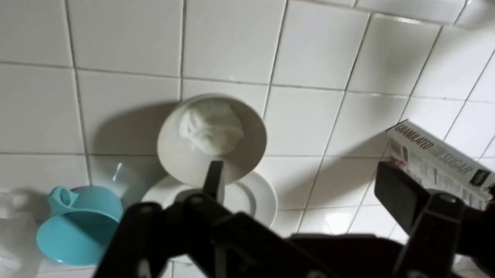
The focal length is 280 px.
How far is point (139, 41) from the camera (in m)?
0.302
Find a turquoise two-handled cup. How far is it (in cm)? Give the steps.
Position in the image: (74, 234)
Endpoints: (67, 263), (91, 186)
Span in pixels = √((91 - 67)² + (263 - 186)²) = 81 px
True span ≈ 9.8 cm
Distance = focal length · true span / span in pixels = 280 · 9.8 / 81 = 33.9 cm
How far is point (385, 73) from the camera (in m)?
0.392
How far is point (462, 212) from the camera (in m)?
0.108
